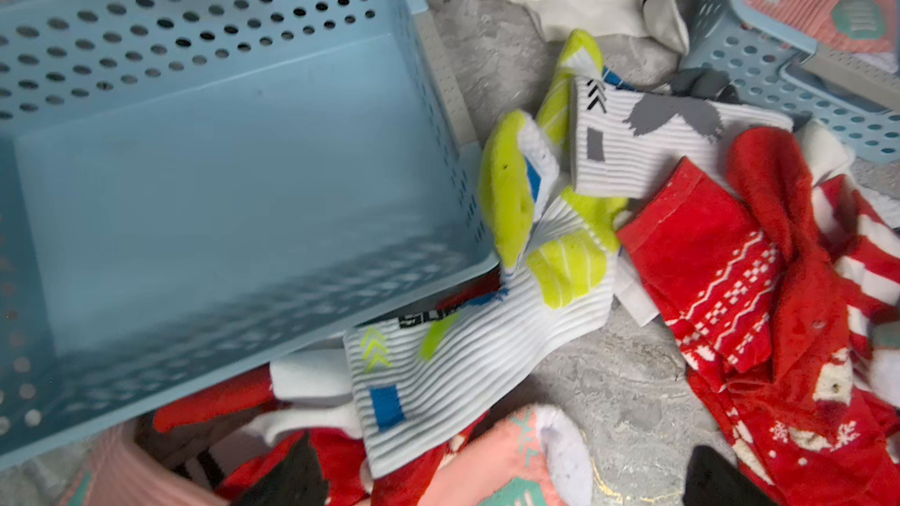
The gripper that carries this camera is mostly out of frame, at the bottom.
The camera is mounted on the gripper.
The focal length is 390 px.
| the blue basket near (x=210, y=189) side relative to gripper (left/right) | left |
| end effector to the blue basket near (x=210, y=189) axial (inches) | 8 |
